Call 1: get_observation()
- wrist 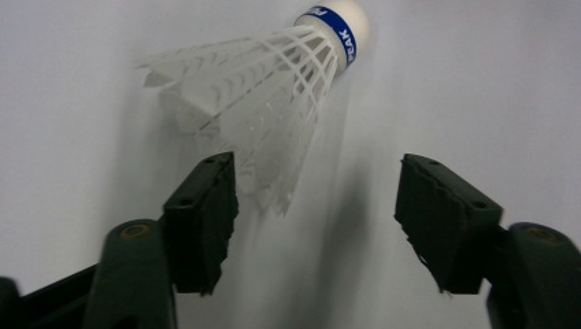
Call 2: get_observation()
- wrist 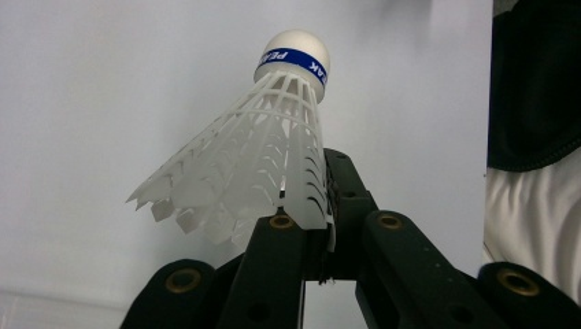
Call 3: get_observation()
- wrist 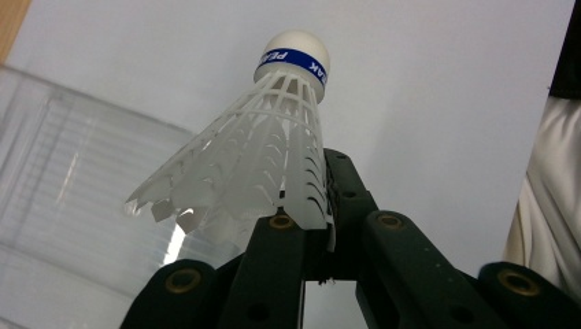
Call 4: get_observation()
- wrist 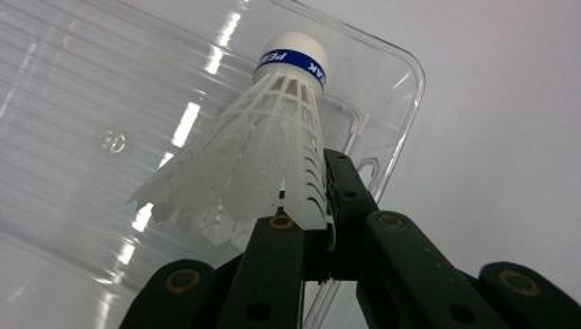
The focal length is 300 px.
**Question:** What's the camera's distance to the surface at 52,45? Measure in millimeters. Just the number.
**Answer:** 171

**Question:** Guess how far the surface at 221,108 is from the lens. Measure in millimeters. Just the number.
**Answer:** 172

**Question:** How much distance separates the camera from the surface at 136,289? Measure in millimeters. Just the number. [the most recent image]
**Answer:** 170

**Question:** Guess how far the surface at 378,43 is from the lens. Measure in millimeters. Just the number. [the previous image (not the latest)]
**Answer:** 272

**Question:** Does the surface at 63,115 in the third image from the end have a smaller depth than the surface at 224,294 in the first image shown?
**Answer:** Nope.

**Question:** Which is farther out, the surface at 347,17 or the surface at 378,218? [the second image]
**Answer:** surface at 347,17

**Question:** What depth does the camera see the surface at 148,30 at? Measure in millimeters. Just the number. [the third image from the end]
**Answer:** 279

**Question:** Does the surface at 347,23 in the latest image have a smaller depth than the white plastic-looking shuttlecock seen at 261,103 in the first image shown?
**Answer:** Nope.

